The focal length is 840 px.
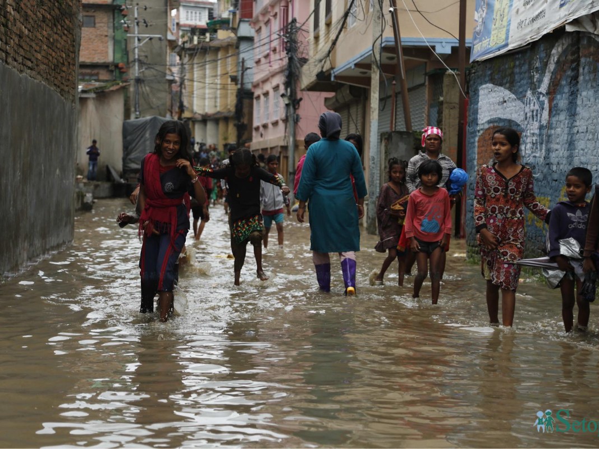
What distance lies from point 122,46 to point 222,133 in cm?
1516

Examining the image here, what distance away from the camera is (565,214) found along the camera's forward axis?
673cm

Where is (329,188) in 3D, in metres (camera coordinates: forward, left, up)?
(8.81, -0.31, 0.38)

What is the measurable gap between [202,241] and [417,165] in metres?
7.08

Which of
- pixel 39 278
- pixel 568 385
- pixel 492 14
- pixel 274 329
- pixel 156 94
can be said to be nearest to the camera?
pixel 568 385

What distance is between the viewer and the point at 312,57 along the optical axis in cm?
2665

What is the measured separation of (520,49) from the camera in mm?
11465

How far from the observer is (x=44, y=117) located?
11.5m

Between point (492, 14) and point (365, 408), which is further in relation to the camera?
point (492, 14)

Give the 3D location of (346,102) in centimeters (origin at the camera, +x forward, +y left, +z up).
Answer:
(2747, -153, 401)

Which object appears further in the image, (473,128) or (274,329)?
(473,128)

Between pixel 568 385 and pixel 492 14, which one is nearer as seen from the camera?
pixel 568 385

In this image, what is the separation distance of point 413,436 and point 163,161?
3.69m

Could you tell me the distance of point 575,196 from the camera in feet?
21.9

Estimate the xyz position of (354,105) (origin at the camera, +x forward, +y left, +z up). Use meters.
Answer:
(27.03, -1.78, 3.85)

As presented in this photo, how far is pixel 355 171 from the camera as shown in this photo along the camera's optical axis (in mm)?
8853

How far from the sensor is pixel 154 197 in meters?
6.80

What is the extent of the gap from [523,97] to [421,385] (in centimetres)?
758

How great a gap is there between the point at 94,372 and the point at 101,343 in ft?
3.20

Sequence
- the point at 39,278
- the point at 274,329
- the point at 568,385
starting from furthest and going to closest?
1. the point at 39,278
2. the point at 274,329
3. the point at 568,385

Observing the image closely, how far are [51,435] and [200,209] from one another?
25.1 feet

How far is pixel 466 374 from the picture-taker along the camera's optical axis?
5.19 meters

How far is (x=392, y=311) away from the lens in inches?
309
